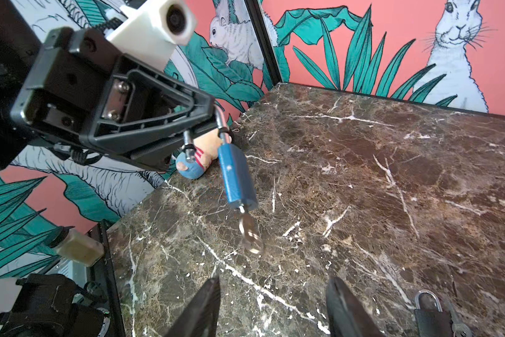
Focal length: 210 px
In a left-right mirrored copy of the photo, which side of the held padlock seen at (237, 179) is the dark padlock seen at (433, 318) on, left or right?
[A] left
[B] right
[A] left
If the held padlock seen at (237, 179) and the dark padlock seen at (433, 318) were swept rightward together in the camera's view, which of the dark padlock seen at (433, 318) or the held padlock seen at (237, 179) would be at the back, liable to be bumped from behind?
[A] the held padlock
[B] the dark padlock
[A] the held padlock
